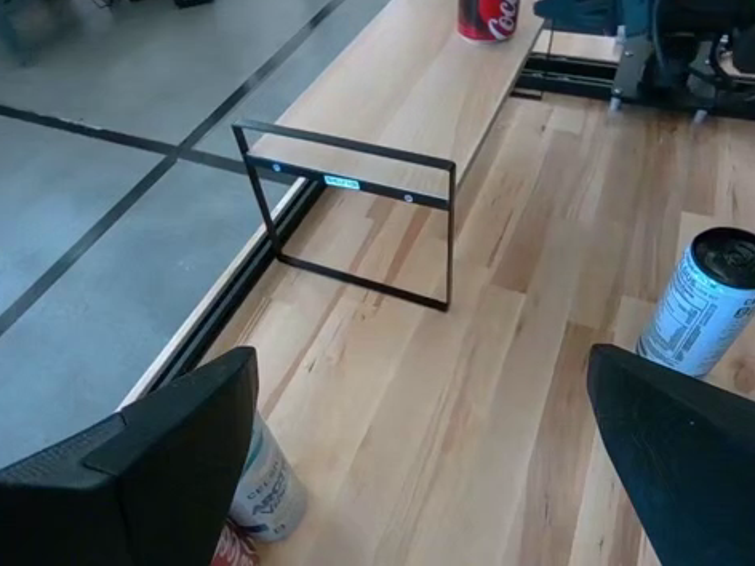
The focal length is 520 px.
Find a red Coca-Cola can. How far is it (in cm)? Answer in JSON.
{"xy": [496, 19], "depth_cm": 54.2}
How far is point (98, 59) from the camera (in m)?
2.782
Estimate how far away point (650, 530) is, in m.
0.087
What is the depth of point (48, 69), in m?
2.754
